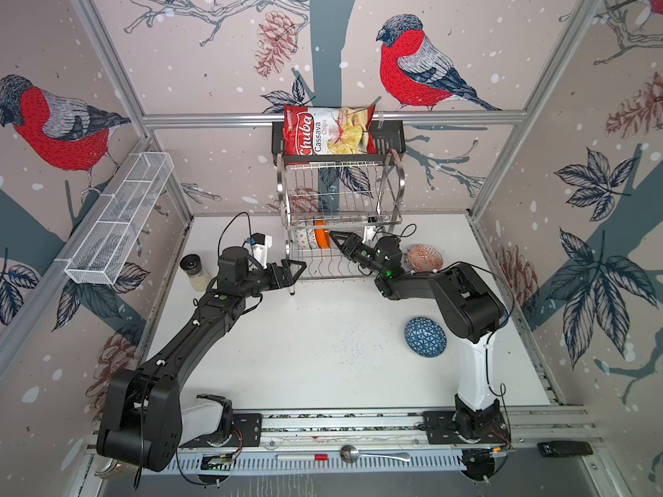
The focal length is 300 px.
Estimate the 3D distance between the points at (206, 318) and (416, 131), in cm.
88.8
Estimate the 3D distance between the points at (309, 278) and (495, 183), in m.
0.804
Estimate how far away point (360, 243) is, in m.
0.880
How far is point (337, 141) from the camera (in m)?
0.911
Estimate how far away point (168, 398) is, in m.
0.406
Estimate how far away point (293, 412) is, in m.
0.774
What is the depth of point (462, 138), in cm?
105.2
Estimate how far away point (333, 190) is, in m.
1.234
